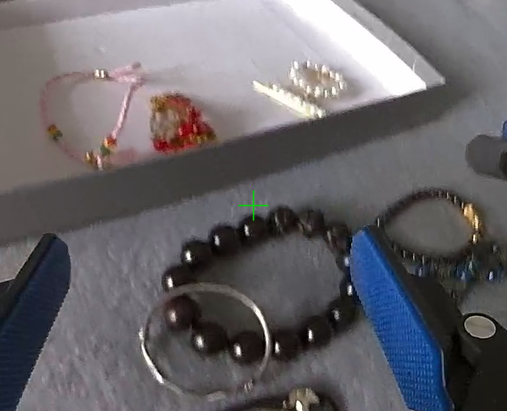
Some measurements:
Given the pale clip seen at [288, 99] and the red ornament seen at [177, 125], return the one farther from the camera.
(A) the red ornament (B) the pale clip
(B) the pale clip
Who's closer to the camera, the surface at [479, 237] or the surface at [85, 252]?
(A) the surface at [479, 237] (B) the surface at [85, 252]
(B) the surface at [85, 252]
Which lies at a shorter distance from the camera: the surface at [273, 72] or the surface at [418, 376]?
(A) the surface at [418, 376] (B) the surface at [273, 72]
(A) the surface at [418, 376]
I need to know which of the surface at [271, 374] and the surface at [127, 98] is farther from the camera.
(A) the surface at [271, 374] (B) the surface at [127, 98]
(B) the surface at [127, 98]
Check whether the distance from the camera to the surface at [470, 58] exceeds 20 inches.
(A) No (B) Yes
(A) No
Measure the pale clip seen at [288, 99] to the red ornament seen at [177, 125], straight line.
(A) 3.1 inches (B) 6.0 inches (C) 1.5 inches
(A) 3.1 inches
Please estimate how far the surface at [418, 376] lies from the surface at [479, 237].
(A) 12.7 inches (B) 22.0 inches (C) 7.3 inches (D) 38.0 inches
(C) 7.3 inches
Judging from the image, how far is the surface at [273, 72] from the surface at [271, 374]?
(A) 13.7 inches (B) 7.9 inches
(B) 7.9 inches
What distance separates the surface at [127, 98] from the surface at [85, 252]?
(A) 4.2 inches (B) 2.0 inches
(A) 4.2 inches
